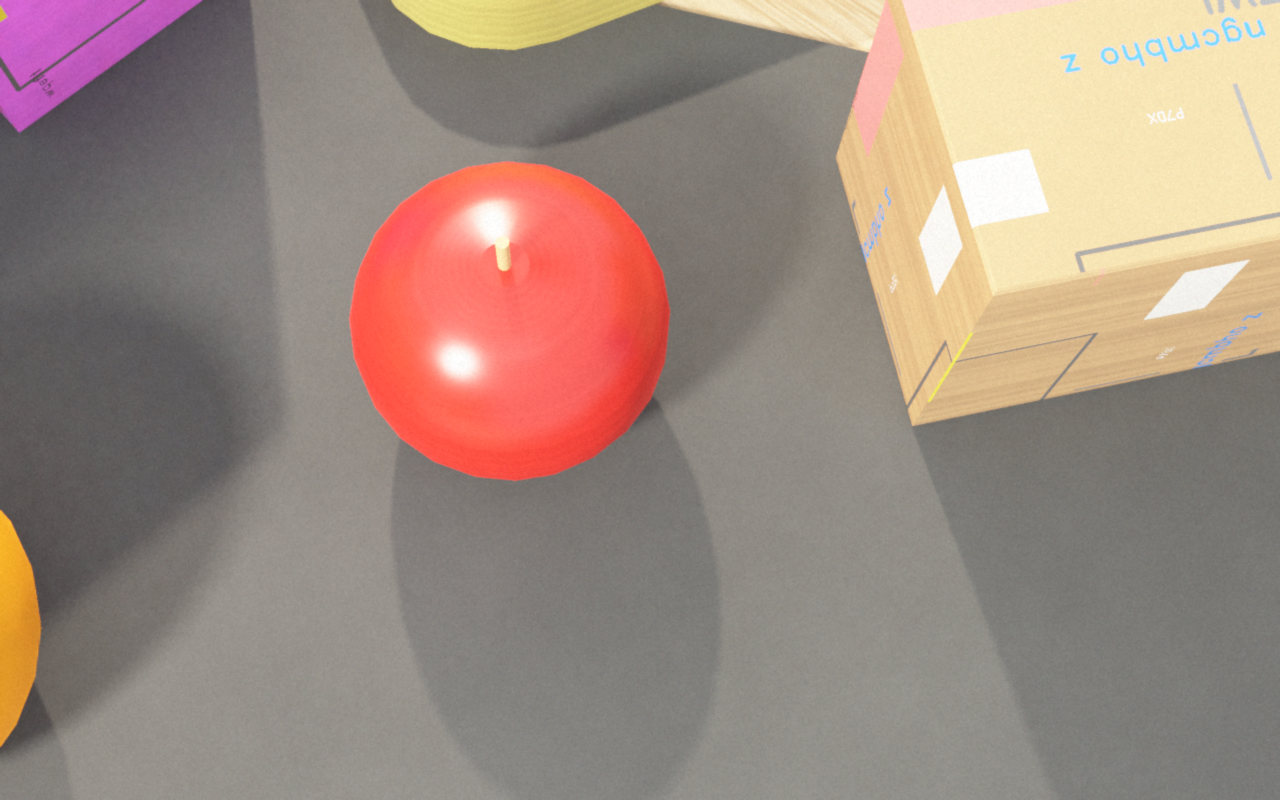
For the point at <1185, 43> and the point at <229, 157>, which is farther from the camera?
Of the point at <1185, 43> and the point at <229, 157>, the more distant from the viewpoint is the point at <229, 157>.
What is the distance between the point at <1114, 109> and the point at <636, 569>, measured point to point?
As the crow flies, the point at <1114, 109> to the point at <636, 569> is 134 mm.
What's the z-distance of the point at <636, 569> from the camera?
The distance between the camera and the point at <636, 569> comes out to 352 mm.
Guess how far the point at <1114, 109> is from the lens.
From the lens, the point at <1114, 109> is about 303 mm away.
